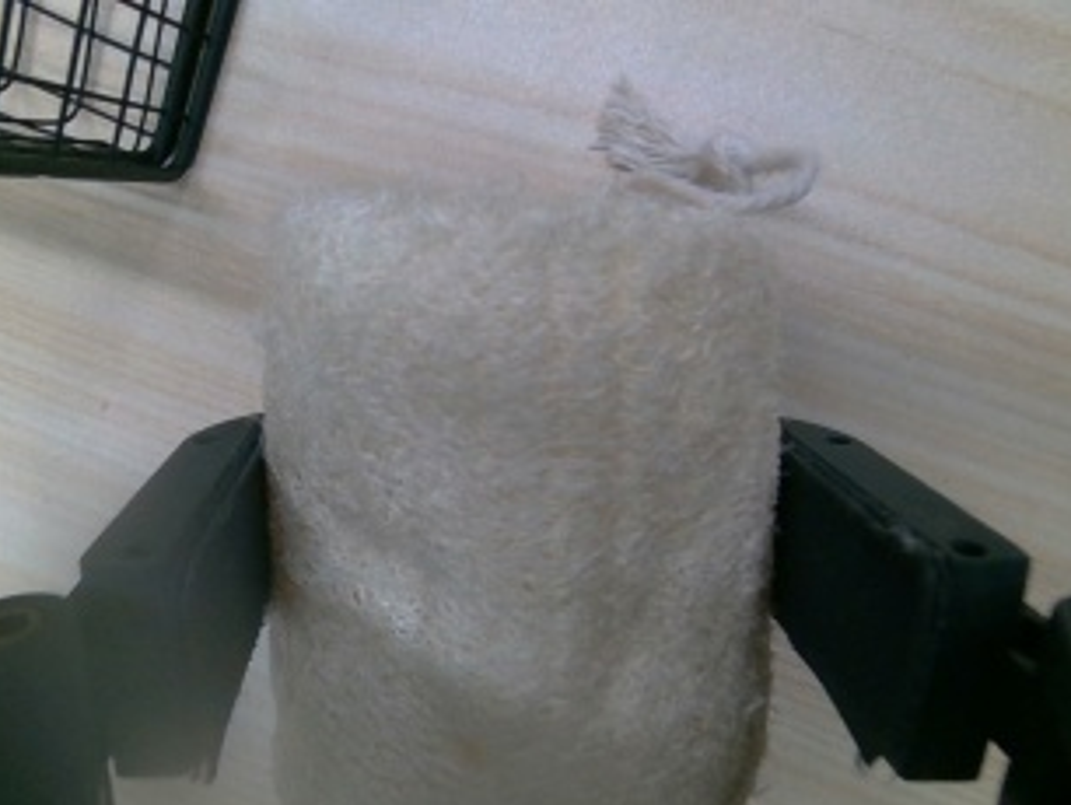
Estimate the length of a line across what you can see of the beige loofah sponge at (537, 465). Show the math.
Actual size ~ 5.5 cm
Opposite edges: (268, 443), (773, 486)
Size in the image = sqrt((773 - 268)**2 + (486 - 443)**2) = 507 px
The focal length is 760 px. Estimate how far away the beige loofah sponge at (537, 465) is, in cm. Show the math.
Depth = focal length * actual size / size in the image = 760 * 5.5 / 507 = 8.2 cm
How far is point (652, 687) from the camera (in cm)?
7.9
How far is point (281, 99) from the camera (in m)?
0.126
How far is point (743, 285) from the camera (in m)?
0.076
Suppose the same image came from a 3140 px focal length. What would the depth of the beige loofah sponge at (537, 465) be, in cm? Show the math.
Depth = focal length * actual size / size in the image = 3140 * 5.5 / 507 = 34.1 cm
